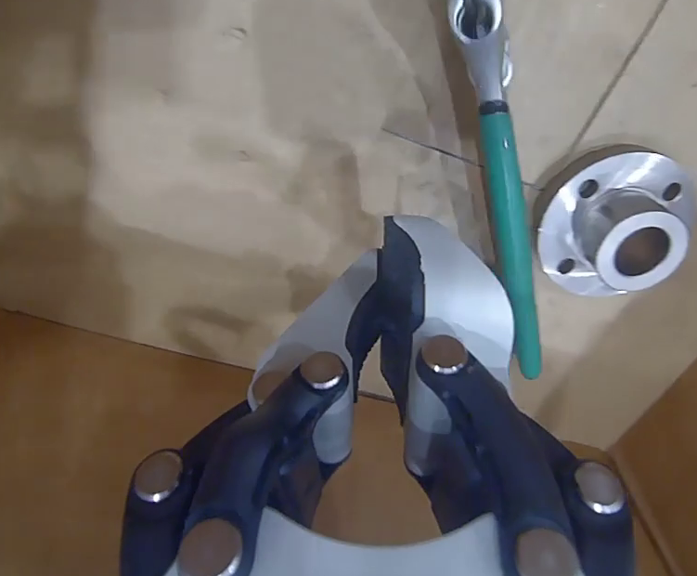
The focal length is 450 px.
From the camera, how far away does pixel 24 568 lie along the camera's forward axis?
117mm

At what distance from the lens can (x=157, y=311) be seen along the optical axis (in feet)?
0.553

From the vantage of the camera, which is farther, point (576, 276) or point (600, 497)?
point (576, 276)

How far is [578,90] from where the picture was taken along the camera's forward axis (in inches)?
4.73

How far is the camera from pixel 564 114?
4.90 inches

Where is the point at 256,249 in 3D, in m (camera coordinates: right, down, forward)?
(-0.032, -0.013, 0.153)

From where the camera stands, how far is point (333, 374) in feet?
0.283

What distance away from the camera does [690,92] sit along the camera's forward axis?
0.118 m

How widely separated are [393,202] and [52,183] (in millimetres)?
105

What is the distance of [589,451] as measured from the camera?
0.212 m

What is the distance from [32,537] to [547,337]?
17.5 centimetres

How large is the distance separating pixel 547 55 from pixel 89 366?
0.591 feet

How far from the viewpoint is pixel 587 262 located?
14.5cm

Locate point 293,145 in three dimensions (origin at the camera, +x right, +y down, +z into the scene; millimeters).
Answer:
(-17, -42, 132)

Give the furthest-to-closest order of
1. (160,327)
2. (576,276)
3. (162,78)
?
(160,327)
(576,276)
(162,78)

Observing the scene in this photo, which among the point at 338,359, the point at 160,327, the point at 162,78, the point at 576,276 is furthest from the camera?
the point at 160,327

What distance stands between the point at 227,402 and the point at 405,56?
133 millimetres

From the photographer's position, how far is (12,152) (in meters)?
0.134

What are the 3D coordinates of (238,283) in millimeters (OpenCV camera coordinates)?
(-39, -2, 161)

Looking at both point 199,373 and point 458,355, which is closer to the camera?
point 458,355

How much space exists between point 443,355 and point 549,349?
0.113m

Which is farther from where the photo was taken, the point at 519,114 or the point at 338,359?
the point at 519,114

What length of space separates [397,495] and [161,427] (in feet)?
0.283
